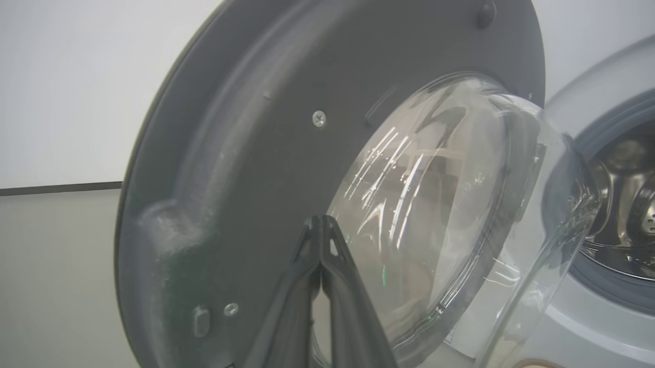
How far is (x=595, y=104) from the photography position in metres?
0.29

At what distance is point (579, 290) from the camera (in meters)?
0.38

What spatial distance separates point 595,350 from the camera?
1.231 feet

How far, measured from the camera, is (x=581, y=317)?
0.38 metres

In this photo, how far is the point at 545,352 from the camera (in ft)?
1.39

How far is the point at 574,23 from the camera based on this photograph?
27.3cm

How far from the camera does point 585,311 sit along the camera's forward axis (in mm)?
374

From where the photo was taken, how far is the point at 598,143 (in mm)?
298
